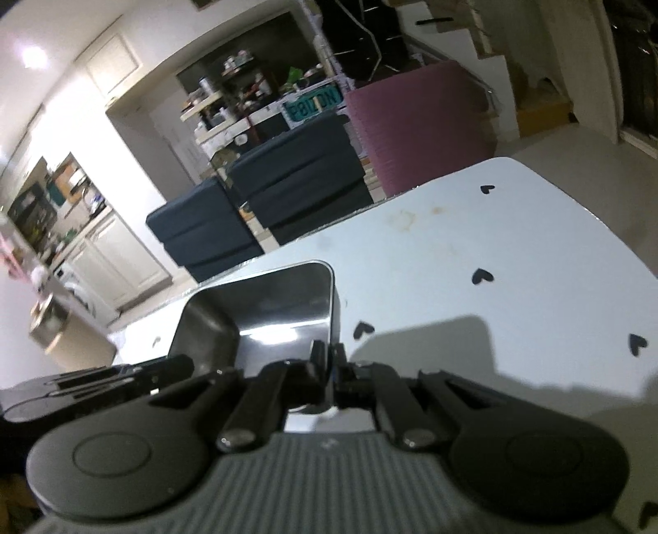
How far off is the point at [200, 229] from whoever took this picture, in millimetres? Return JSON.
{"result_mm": 970}

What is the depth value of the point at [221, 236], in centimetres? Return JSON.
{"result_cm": 98.2}

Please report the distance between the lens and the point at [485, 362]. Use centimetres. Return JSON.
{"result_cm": 27.5}

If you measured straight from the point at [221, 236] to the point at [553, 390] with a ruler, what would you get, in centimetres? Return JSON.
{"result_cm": 98.7}

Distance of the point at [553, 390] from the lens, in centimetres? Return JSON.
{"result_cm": 21.9}

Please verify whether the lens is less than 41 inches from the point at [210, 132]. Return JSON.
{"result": false}

